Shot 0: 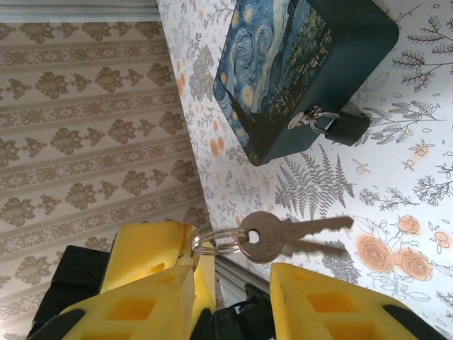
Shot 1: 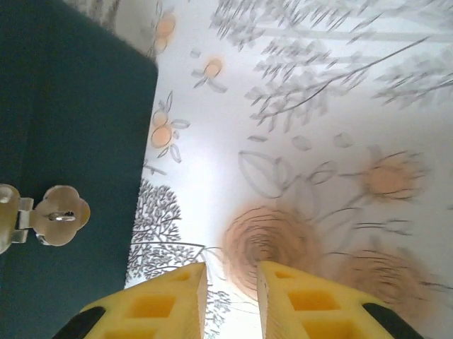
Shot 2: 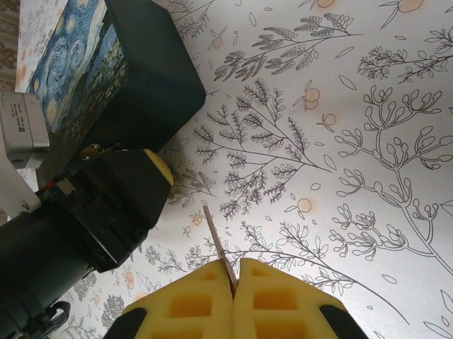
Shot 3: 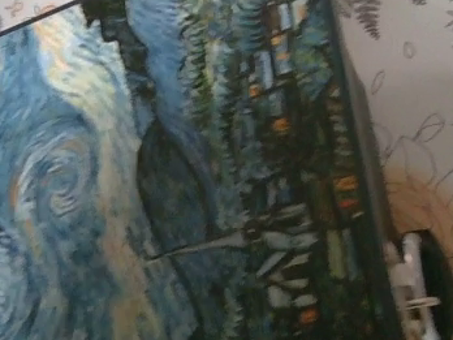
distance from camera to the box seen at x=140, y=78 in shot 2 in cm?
approx. 18.2 cm
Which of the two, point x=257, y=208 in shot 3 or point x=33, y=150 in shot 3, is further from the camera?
point x=33, y=150 in shot 3
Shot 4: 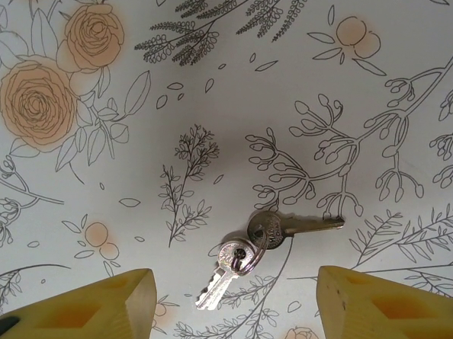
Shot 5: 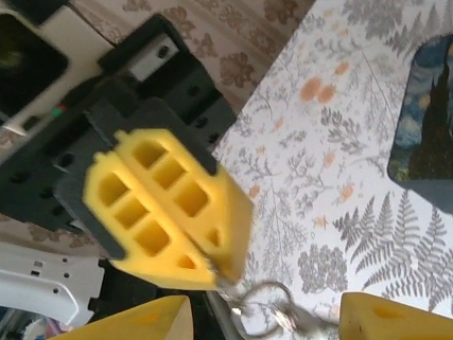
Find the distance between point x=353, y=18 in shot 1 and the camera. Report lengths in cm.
approx. 10.8 cm
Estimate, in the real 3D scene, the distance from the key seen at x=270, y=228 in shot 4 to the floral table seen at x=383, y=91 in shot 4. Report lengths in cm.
approx. 7.0 cm
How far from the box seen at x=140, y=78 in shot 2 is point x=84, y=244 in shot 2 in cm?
approx. 11.1 cm
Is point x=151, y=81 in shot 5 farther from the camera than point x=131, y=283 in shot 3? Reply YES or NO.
YES
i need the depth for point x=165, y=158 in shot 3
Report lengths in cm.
approx. 10.9 cm
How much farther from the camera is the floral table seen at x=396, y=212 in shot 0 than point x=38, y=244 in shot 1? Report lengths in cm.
15.2 cm
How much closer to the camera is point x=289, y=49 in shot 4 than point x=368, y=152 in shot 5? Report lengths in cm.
31.8 cm
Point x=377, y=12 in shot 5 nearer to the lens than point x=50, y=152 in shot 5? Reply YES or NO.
NO
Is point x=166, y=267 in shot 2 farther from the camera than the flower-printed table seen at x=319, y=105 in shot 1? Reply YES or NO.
YES
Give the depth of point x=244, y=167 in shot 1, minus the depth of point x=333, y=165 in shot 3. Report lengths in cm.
2.6 cm
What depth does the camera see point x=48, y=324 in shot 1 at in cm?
approx. 11.0 cm
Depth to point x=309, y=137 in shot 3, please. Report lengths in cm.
approx. 9.8 cm
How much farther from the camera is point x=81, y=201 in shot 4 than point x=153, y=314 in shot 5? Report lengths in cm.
5.5 cm
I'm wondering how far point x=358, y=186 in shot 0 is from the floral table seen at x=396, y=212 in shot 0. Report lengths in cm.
approx. 4.3 cm
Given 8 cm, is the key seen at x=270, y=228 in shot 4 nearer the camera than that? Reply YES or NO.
NO
